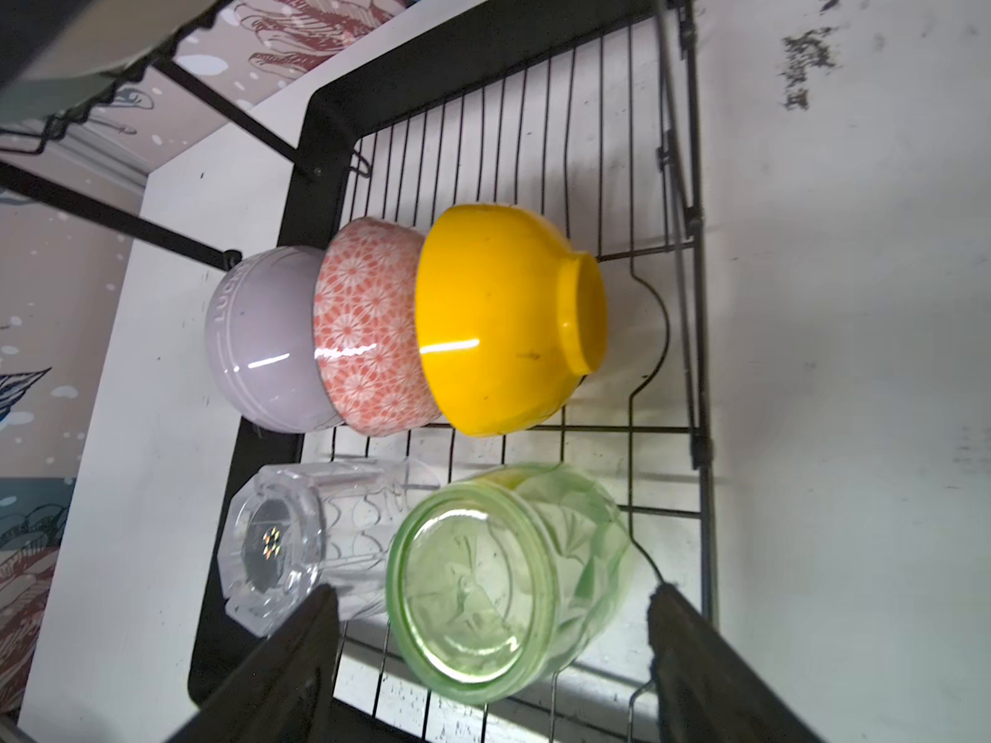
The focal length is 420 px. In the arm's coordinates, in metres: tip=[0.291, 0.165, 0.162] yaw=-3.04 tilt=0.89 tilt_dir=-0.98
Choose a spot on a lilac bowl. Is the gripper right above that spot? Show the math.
Lilac bowl: at (262, 362)
Where the gripper would land: (558, 574)
Gap right in the image ≈ -0.161 m
Gap up in the image ≈ 0.088 m
Image right, in the arm's axes = (cos(yaw), sin(yaw)) = (cos(-3.04), sin(-3.04)) = (-0.995, -0.101)
Image up, in the arm's axes = (-sin(yaw), cos(yaw)) = (0.101, -0.995)
Move = gap right × image right + gap up × image up = -0.161 × (-0.995, -0.101) + 0.088 × (0.101, -0.995) = (0.169, -0.071) m
New position = tip + move = (0.291, 0.165) + (0.169, -0.071) = (0.460, 0.094) m
Distance to move = √(0.169² + (-0.071)²) = 0.183 m
Lined up (within 0.02 m)? 0.183 ≥ 0.02, so no
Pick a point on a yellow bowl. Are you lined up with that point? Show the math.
Yellow bowl: at (510, 295)
Where the gripper would land: (558, 574)
Gap right in the image ≈ -0.016 m
Gap up in the image ≈ 0.093 m
Image right, in the arm's axes = (cos(yaw), sin(yaw)) = (cos(-3.04), sin(-3.04)) = (-0.995, -0.101)
Image up, in the arm's axes = (-sin(yaw), cos(yaw)) = (0.101, -0.995)
Move = gap right × image right + gap up × image up = -0.016 × (-0.995, -0.101) + 0.093 × (0.101, -0.995) = (0.025, -0.091) m
New position = tip + move = (0.291, 0.165) + (0.025, -0.091) = (0.316, 0.074) m
Distance to move = √(0.025² + (-0.091)²) = 0.094 m
Lined up (within 0.02 m)? 0.094 ≥ 0.02, so no
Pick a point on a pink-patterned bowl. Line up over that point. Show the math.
Pink-patterned bowl: at (366, 331)
Where the gripper would land: (558, 574)
Gap right in the image ≈ -0.084 m
Gap up in the image ≈ 0.089 m
Image right, in the arm's axes = (cos(yaw), sin(yaw)) = (cos(-3.04), sin(-3.04)) = (-0.995, -0.101)
Image up, in the arm's axes = (-sin(yaw), cos(yaw)) = (0.101, -0.995)
Move = gap right × image right + gap up × image up = -0.084 × (-0.995, -0.101) + 0.089 × (0.101, -0.995) = (0.093, -0.080) m
New position = tip + move = (0.291, 0.165) + (0.093, -0.080) = (0.384, 0.085) m
Distance to move = √(0.093² + (-0.080)²) = 0.123 m
Lined up already (within 0.02 m)? 0.123 ≥ 0.02, so no
